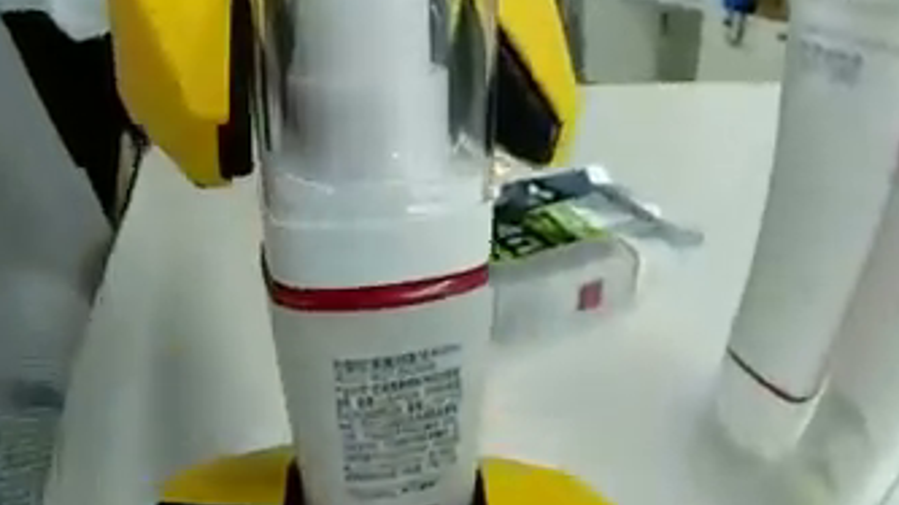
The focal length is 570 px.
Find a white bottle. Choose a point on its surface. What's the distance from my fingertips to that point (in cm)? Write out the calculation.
Where the fingertips would meet: pixel (440, 426), depth: about 12.8 cm
White bottle: pixel (373, 12), depth: about 5.7 cm
Ahead = object depth - fingertip depth = 5.7 - 12.8 = -7.1 cm
Right of the fingertips: about -1.3 cm
Down from the fingertips: about -7.4 cm
Total distance = sqrt(ahead^2 + right^2 + down^2) = sqrt((-7.1)^2 + (-1.3)^2 + (-7.4)^2) = 10.3 cm
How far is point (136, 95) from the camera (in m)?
0.070
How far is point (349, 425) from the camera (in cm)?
7.1
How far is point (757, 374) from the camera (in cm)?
16.2
